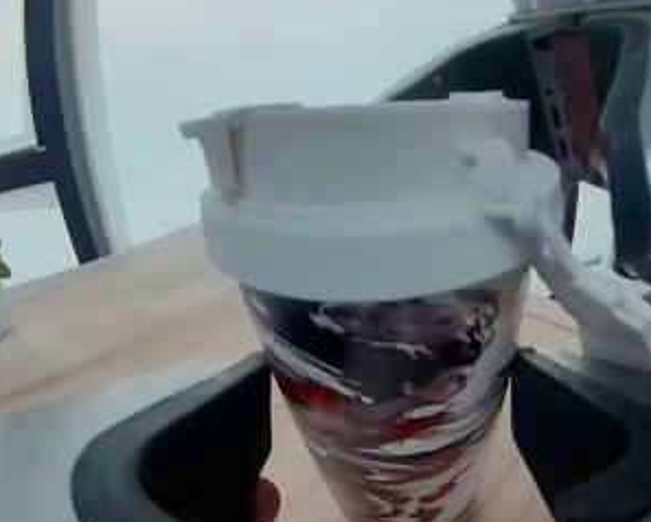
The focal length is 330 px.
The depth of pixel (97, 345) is 313 mm.
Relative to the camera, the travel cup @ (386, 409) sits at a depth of 82 mm.
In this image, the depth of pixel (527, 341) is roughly 237 mm.
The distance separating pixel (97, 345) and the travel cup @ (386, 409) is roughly 339 mm.
